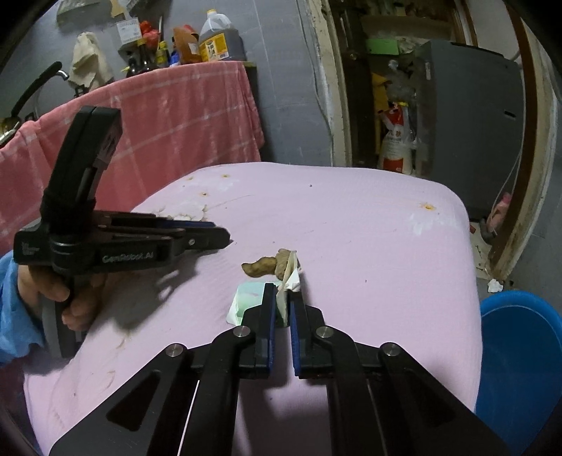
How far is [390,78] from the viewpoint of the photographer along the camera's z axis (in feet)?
3.37

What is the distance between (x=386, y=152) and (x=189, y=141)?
1330mm

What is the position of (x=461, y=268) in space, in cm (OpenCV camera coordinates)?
(13.0, 2.5, 11.1)

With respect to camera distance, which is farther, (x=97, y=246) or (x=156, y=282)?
(x=156, y=282)

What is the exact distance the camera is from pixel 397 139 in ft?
3.90

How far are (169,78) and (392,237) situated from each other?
48.6 cm

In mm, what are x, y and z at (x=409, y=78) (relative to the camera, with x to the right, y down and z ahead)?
(848, -1006, 928)

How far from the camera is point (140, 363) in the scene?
93 millimetres

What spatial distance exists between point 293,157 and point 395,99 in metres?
1.09

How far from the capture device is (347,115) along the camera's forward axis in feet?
1.84

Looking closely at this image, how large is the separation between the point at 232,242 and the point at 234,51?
640 millimetres

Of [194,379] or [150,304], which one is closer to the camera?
[194,379]

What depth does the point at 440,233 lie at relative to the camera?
0.14m

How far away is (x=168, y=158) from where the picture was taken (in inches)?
15.33

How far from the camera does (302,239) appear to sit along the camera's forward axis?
17.3cm

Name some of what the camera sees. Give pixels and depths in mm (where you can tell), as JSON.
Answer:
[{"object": "pink checked cloth", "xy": [169, 123], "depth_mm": 362}, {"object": "smooth blue plastic bucket", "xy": [523, 351]}]

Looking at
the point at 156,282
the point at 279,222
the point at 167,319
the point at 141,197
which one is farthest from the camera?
the point at 141,197

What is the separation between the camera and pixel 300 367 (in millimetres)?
63
